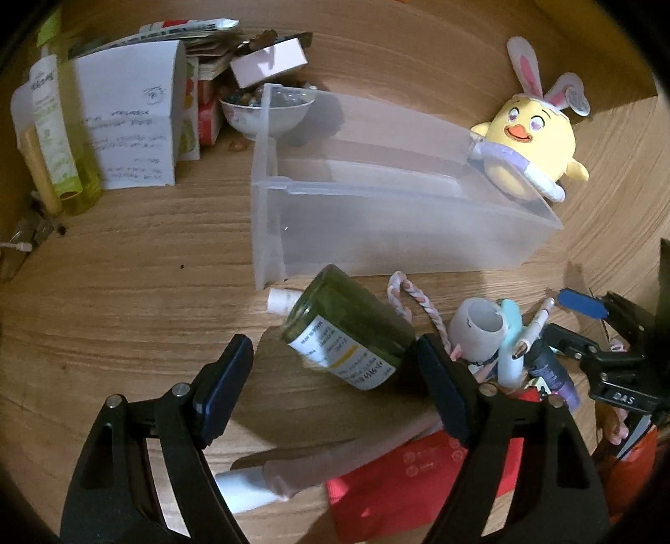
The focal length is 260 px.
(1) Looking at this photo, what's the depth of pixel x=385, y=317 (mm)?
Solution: around 105 millimetres
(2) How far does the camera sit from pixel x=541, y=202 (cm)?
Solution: around 18.8 centimetres
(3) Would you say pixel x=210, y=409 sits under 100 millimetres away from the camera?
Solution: yes
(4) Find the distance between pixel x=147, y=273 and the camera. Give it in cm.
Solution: around 14.0 centimetres
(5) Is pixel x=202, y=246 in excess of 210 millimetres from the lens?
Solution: no
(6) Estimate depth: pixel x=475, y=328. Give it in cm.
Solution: around 13.5 centimetres
